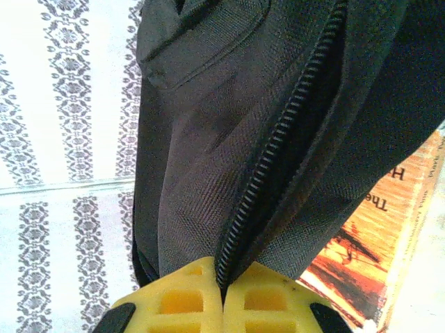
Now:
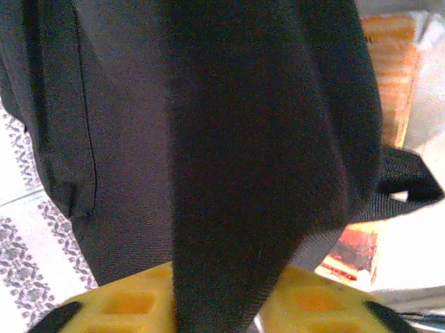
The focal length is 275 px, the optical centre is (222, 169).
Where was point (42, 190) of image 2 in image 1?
[124, 182]
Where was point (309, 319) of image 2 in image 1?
on the gripper
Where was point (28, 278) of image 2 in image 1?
[92, 250]
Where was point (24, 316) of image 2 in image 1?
[79, 279]
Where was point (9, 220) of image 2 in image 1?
[94, 198]
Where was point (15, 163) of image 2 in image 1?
[114, 155]
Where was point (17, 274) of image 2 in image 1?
[85, 243]
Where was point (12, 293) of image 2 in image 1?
[78, 257]
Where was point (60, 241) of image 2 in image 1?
[124, 229]
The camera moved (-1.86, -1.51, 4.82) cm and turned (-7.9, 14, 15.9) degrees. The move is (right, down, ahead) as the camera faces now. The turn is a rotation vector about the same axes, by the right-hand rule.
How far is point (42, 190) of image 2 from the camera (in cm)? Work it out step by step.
In image 1: (124, 182)
Lens distortion: small
With the camera's turn undone = (124, 182) rotated by (7.9, -14, -15.9) degrees = (44, 183)
Parallax in y = 183 - 190 = -7 px, too small to triangulate
Depth by eye: about 76.5 cm
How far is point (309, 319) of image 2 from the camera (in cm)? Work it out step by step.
In image 1: it moves with the camera, so can't triangulate
Depth by eye: about 5.8 cm
